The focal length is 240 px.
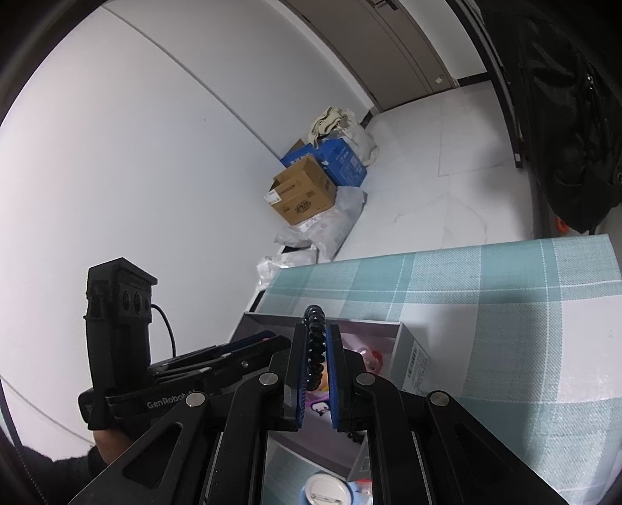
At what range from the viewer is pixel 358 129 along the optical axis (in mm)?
1290

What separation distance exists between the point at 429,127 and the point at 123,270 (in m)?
1.669

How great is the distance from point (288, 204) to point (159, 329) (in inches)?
31.22

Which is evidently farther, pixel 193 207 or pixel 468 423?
pixel 193 207

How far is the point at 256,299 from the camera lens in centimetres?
110.8

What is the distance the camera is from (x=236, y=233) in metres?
1.062

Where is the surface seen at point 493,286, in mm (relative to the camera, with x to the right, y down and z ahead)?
(143, 14, 156)

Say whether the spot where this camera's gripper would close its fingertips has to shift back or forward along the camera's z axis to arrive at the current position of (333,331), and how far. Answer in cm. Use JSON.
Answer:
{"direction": "back", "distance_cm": 2.0}

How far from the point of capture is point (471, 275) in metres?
0.177

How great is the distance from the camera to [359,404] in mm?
70

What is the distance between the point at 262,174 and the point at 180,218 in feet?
1.607

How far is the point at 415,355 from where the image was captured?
0.142m

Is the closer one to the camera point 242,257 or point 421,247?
point 421,247

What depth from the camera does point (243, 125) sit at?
3.500 ft

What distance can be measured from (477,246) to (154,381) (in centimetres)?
28.0

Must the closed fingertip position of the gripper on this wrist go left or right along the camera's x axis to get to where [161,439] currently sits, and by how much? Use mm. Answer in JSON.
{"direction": "left", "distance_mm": 45}

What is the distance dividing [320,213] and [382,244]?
33.4 centimetres

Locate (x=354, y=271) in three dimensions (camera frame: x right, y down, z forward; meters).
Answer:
(0.044, 0.003, 0.278)

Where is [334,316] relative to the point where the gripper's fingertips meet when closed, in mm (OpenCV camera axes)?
(19, 15, 129)

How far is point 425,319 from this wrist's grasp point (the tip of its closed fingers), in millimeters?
107

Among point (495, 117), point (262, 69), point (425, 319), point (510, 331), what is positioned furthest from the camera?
point (262, 69)

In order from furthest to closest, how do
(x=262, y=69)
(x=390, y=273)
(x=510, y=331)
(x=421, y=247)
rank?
(x=262, y=69) → (x=421, y=247) → (x=390, y=273) → (x=510, y=331)

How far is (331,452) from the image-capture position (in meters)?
0.146

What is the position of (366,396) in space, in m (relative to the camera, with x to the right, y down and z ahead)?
(0.017, 0.043, 0.071)

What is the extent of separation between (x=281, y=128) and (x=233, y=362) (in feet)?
4.722

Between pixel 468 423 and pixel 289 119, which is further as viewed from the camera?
pixel 289 119

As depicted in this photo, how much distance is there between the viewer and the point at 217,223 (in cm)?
99.7
